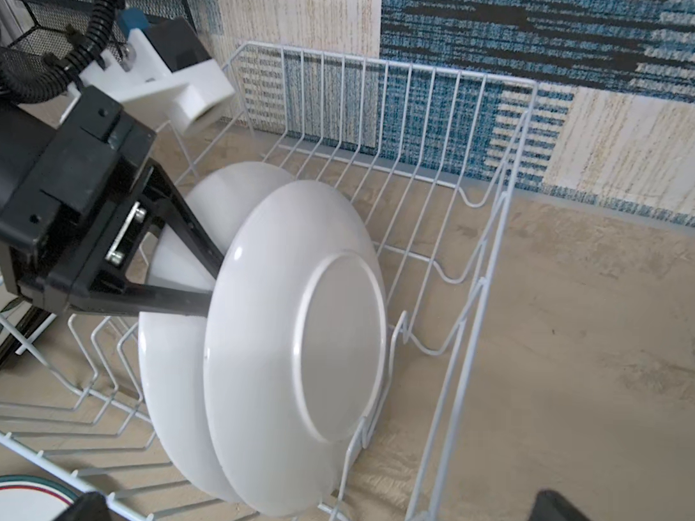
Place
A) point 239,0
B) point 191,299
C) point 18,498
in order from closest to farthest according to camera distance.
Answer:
point 191,299, point 18,498, point 239,0

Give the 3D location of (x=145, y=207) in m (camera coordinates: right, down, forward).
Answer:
(-0.089, -0.022, 0.185)

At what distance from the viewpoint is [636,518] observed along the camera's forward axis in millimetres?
305

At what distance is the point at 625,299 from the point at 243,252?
37.1 centimetres

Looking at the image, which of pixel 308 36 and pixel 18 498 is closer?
pixel 18 498

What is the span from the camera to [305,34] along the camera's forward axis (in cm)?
52.7

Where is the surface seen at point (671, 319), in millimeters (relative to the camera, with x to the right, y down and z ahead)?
(287, 50, 404)

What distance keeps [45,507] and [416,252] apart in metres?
0.37

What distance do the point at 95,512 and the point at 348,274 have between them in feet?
0.67

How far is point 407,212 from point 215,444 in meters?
0.35

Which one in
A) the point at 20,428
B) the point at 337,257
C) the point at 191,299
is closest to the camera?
the point at 191,299

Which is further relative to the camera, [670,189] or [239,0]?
[239,0]

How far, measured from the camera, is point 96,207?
16.7 centimetres

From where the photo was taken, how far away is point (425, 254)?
45.6 cm

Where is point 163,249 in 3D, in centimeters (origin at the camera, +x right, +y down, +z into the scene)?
(-9.2, -0.5, 20.9)

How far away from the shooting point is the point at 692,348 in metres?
0.39

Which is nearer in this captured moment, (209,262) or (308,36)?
(209,262)

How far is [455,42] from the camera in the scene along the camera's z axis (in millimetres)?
470

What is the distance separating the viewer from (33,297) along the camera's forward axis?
16.7 centimetres

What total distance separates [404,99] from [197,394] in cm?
42.4

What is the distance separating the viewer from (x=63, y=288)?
0.517 feet

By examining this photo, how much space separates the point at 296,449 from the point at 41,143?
18.4cm

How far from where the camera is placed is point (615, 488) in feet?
1.04
